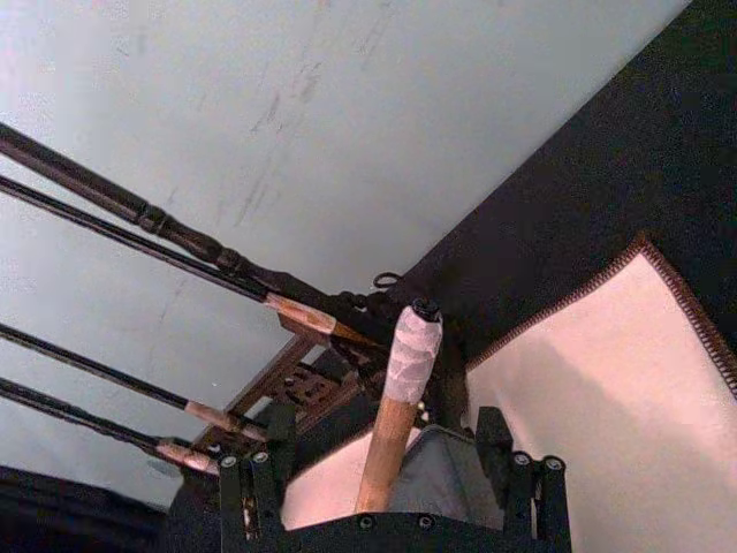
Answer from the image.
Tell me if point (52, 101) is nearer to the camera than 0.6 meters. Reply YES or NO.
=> YES
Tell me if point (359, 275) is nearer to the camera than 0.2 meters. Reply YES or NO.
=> NO
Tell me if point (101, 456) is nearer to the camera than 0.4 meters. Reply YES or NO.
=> NO
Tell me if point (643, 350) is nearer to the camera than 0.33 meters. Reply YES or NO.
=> YES
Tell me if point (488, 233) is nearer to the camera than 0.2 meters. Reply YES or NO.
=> NO
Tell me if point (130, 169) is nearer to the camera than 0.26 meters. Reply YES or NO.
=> NO
